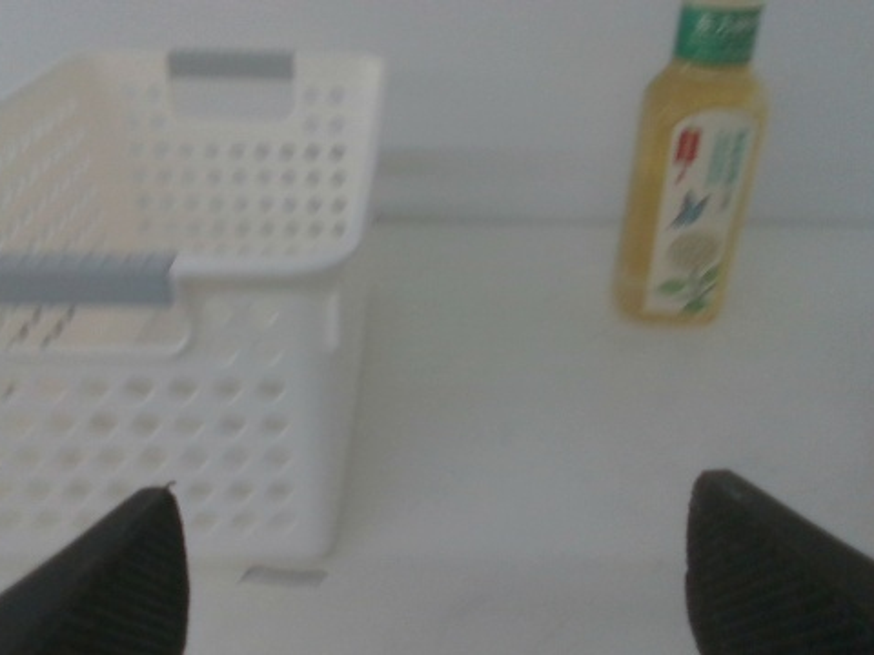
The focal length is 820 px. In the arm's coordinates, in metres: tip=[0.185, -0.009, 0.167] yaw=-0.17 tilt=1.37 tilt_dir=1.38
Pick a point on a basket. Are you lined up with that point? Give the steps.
Basket: pixel (91, 266)
Where the gripper would land if lowered vertically: below the image
Error right in the image ≈ -0.095 m
Error up in the image ≈ 0.134 m
Image right, in the arm's axes = (cos(yaw), sin(yaw)) = (cos(-0.17), sin(-0.17)) = (0.986, -0.169)
Image up, in the arm's axes = (-sin(yaw), cos(yaw)) = (0.169, 0.986)
Move = error right × image right + error up × image up = -0.095 × (0.986, -0.169) + 0.134 × (0.169, 0.986) = (-0.071, 0.148) m
Goal = tip + move = (0.185, -0.009) + (-0.071, 0.148) = (0.114, 0.139) m
Distance to move = √((-0.071)² + 0.148²) = 0.164 m
Lined up (within 0.02 m)? 0.164 ≥ 0.02, so no
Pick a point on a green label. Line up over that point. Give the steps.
Green label: pixel (720, 30)
Where the gripper would land if lowered vertically: below the image
Error right in the image ≈ 0.154 m
Error up in the image ≈ 0.344 m
Image right, in the arm's axes = (cos(yaw), sin(yaw)) = (cos(-0.17), sin(-0.17)) = (0.986, -0.169)
Image up, in the arm's axes = (-sin(yaw), cos(yaw)) = (0.169, 0.986)
Move = error right × image right + error up × image up = 0.154 × (0.986, -0.169) + 0.344 × (0.169, 0.986) = (0.210, 0.313) m
Goal = tip + move = (0.185, -0.009) + (0.210, 0.313) = (0.395, 0.304) m
Distance to move = √(0.210² + 0.313²) = 0.377 m
Lined up already (within 0.02 m)? 0.377 ≥ 0.02, so no
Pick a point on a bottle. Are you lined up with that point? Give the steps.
Bottle: pixel (703, 111)
Where the gripper would land if lowered vertically: below the image
Error right in the image ≈ 0.153 m
Error up in the image ≈ 0.335 m
Image right, in the arm's axes = (cos(yaw), sin(yaw)) = (cos(-0.17), sin(-0.17)) = (0.986, -0.169)
Image up, in the arm's axes = (-sin(yaw), cos(yaw)) = (0.169, 0.986)
Move = error right × image right + error up × image up = 0.153 × (0.986, -0.169) + 0.335 × (0.169, 0.986) = (0.207, 0.304) m
Goal = tip + move = (0.185, -0.009) + (0.207, 0.304) = (0.392, 0.295) m
Distance to move = √(0.207² + 0.304²) = 0.368 m
Lined up (within 0.02 m)? 0.368 ≥ 0.02, so no
